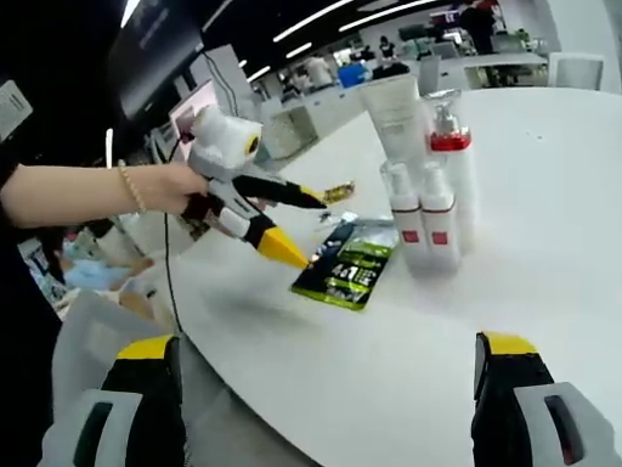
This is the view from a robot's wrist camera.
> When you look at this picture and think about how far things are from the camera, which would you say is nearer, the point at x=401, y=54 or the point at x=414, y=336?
the point at x=414, y=336
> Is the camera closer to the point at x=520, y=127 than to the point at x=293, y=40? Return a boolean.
true
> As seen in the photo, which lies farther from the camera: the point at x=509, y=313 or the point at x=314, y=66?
the point at x=314, y=66
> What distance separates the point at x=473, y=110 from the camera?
about 0.583 m
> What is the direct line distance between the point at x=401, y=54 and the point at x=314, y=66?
about 2.036 m
